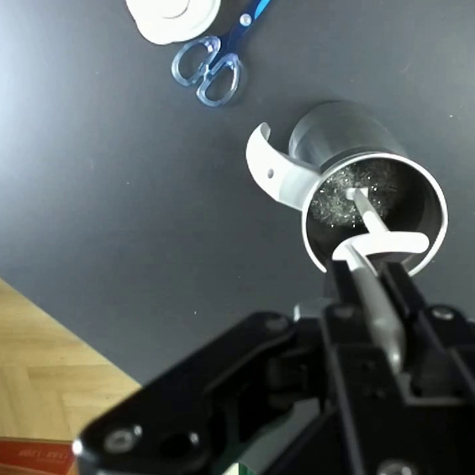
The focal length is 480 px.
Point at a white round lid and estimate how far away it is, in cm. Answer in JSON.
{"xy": [173, 20], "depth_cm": 44.9}
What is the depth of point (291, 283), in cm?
56.1
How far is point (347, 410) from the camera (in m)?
0.084
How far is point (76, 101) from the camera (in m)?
0.488
